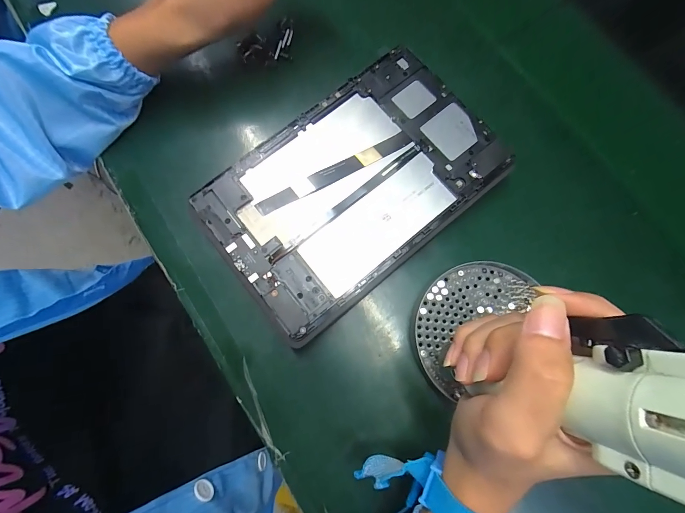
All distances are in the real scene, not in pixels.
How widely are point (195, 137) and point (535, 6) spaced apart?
1.854 feet

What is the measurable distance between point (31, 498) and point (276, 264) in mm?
227

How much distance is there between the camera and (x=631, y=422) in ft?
0.322

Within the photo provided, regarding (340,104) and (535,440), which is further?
(340,104)

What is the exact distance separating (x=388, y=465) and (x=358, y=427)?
45mm

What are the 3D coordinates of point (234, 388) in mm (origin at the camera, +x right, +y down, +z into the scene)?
(-88, 107, 252)

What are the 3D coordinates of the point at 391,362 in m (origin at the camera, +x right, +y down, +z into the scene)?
(0.040, 0.088, 0.258)

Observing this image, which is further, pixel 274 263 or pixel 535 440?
pixel 274 263

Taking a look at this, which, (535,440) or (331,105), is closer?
(535,440)

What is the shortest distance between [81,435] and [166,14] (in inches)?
15.27

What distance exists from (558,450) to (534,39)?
674 millimetres

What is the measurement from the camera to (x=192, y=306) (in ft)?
0.879

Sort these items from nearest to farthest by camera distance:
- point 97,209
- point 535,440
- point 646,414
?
point 646,414 < point 535,440 < point 97,209

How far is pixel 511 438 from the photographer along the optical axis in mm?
124

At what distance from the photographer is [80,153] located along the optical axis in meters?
0.290

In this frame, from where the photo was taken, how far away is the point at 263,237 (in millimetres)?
256

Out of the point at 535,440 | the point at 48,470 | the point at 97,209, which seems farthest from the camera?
the point at 97,209

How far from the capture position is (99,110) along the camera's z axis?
0.273 meters

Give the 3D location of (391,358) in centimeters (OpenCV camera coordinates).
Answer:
(4.1, 8.5, 25.9)

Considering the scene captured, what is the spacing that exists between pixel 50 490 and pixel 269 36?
43.1 cm

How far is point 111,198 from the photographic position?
111.3 cm

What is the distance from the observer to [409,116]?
274 millimetres

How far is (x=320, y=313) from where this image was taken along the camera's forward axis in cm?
24.1
